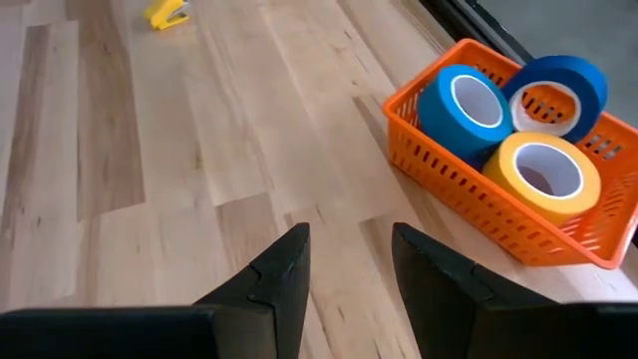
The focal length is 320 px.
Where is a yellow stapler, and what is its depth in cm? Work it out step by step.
Position in the image: (169, 15)
Endpoints: (144, 14), (186, 14)
Apparent span = 186 - 144 = 42 px
Actual span ~ 4.2 cm
Distance from the camera = focal length * actual span / apparent span = 320 * 4.2 / 42 = 32.0 cm
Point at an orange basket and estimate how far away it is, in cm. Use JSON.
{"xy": [592, 238], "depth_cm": 18.9}
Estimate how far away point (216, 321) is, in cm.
3.5
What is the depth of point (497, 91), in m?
0.226
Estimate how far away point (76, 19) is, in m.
0.320
